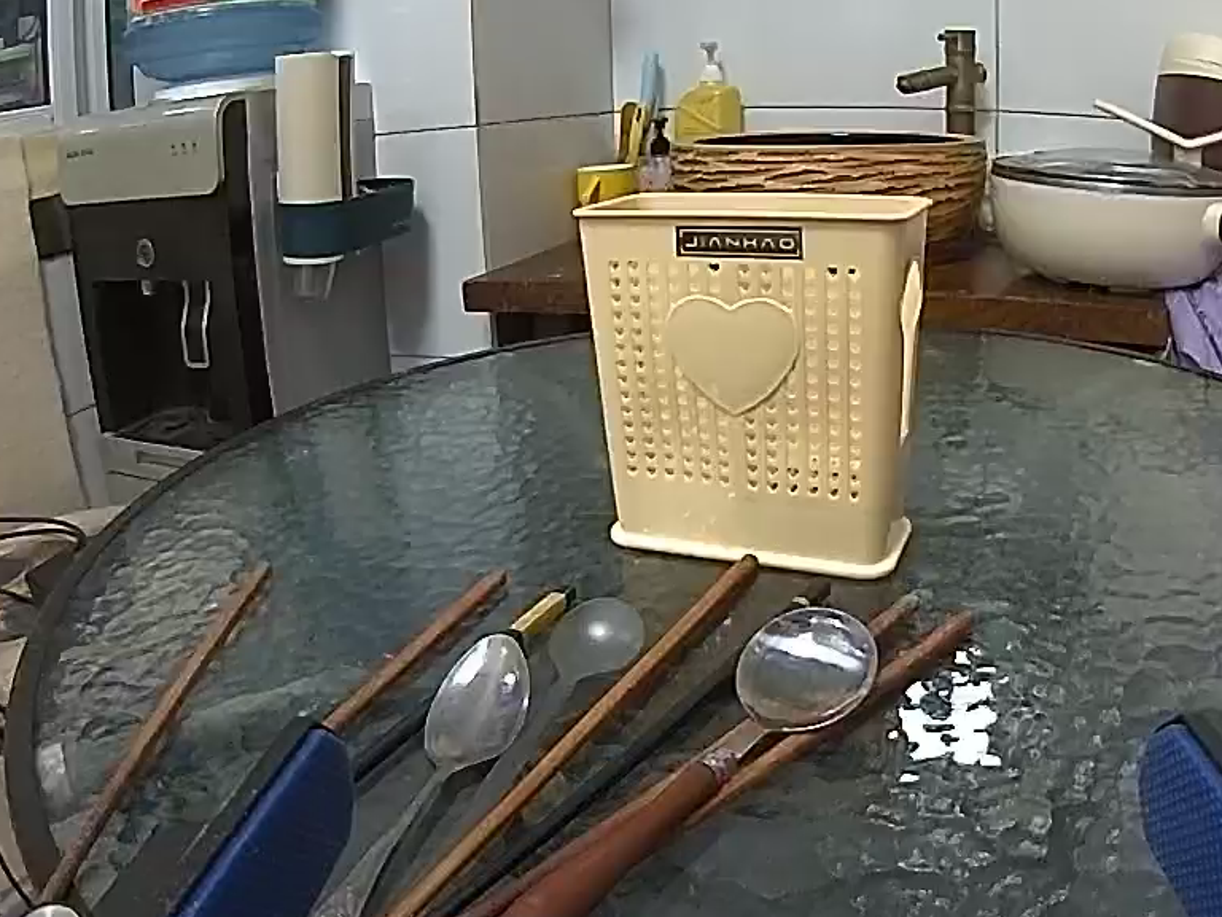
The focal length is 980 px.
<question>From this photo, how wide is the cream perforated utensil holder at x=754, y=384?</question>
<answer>Around 13.6 cm across.</answer>
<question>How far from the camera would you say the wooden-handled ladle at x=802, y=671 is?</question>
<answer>Somewhere near 31.3 cm.</answer>
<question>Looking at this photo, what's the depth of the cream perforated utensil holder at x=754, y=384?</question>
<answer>About 40.4 cm from the camera.</answer>
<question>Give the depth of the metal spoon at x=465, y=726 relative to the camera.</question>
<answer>It's roughly 30.5 cm from the lens.</answer>
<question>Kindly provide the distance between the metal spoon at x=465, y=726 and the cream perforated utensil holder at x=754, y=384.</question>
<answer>Around 18.2 cm.</answer>
